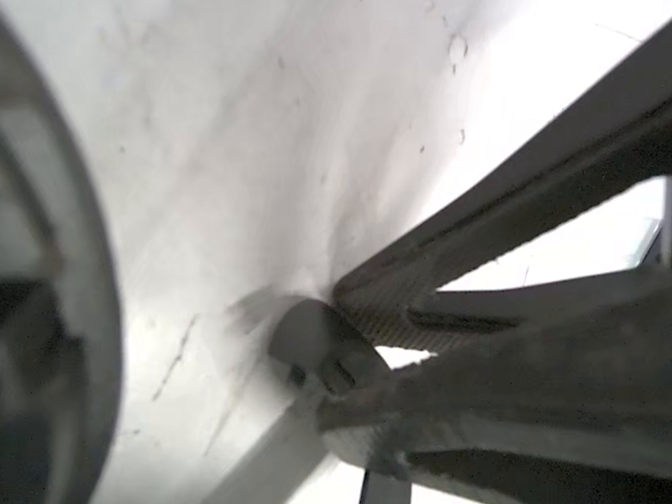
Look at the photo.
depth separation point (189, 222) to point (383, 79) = 2.8 centimetres
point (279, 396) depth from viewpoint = 9.6 centimetres
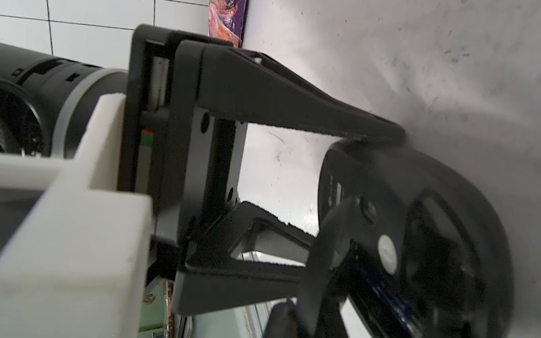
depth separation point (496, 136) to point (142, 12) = 53.4 centimetres
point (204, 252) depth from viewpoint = 15.1 centimetres
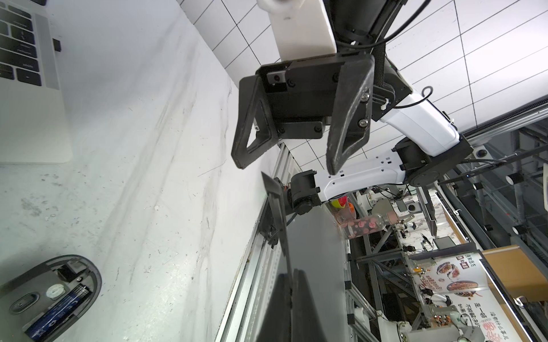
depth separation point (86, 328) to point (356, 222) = 70.0 centimetres
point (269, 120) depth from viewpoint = 17.4 centimetres
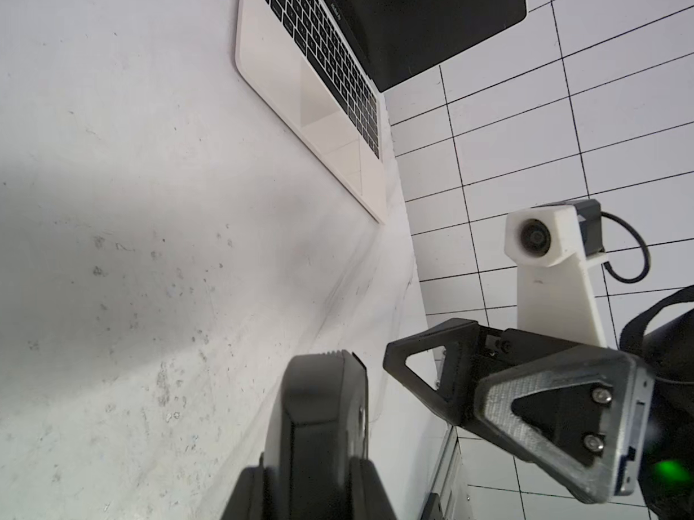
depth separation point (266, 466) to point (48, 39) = 7.1 centimetres
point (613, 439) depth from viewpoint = 18.2 centimetres
